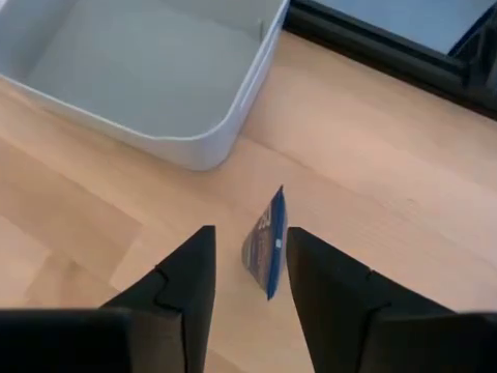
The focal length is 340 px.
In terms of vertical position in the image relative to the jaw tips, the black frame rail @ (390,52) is further up.
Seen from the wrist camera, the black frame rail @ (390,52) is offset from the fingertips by 11.3 centimetres to the right.
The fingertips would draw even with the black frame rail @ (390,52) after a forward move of 16.9 centimetres.
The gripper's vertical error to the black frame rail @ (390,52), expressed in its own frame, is 6.1 centimetres up.
